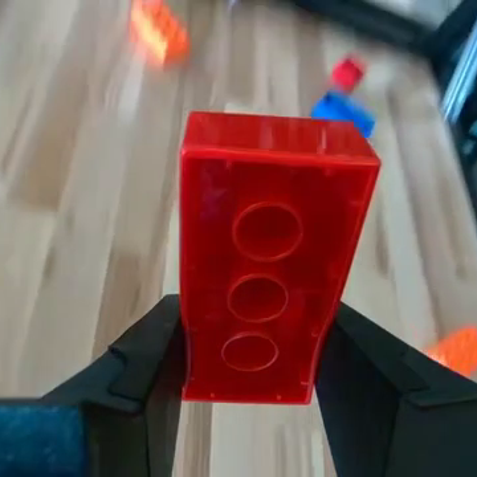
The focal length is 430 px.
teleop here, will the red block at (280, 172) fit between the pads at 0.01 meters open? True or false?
false
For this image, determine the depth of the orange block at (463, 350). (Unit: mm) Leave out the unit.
386
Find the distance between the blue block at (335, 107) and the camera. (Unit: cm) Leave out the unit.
46.8
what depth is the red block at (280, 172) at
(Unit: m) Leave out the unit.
0.071
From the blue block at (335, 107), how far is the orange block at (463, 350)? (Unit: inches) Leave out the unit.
10.8
